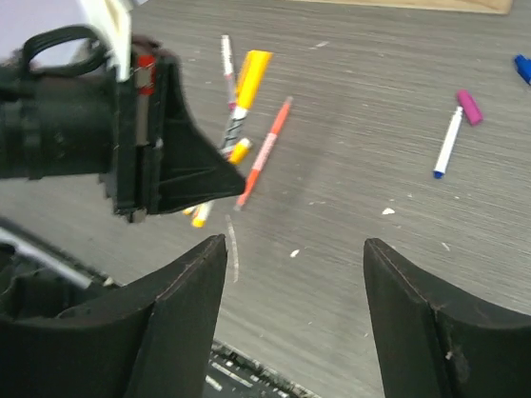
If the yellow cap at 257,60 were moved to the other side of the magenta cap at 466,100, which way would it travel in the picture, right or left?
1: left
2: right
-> 2
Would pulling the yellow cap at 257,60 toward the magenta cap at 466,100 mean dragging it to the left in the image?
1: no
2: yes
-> 1
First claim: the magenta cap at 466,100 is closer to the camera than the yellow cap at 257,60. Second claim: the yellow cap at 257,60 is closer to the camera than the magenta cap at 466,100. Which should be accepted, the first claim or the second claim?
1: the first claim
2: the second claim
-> 2
